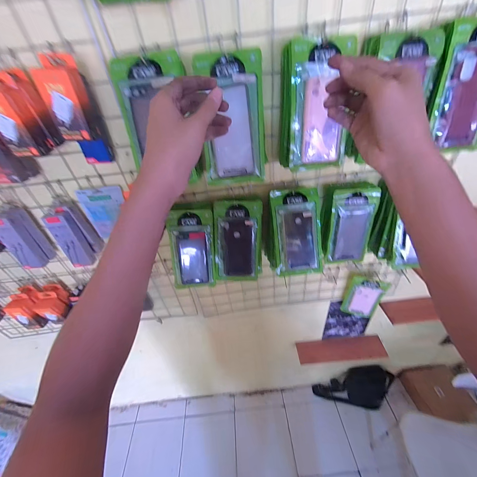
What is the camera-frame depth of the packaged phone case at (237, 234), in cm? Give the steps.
Opposite edges: (237, 199), (237, 280)
Physical span parallel to the image plane ≈ 20.8 cm
Span in the image = 280 − 199 = 81 px
Focal length ≈ 220 px
Depth = focal length × physical span / span in the image = 220 × 20.8 / 81 = 56.5 cm
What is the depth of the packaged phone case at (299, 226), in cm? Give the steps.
Opposite edges: (292, 189), (296, 274)
Physical span parallel to the image plane ≈ 20.6 cm
Span in the image = √((296 − 292)² + (274 − 189)²) = 85 px
Depth = focal length × physical span / span in the image = 220 × 20.6 / 85 = 53.3 cm
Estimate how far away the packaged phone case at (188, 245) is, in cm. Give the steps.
Opposite edges: (188, 205), (193, 286)
Physical span parallel to the image plane ≈ 20.8 cm
Span in the image = √((193 − 188)² + (286 − 205)²) = 81 px
Depth = focal length × physical span / span in the image = 220 × 20.8 / 81 = 56.5 cm
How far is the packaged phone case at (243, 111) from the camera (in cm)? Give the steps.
Opposite edges: (227, 51), (240, 183)
Physical span parallel to the image plane ≈ 23.6 cm
Span in the image = √((240 − 227)² + (183 − 51)²) = 133 px
Depth = focal length × physical span / span in the image = 220 × 23.6 / 133 = 39.0 cm
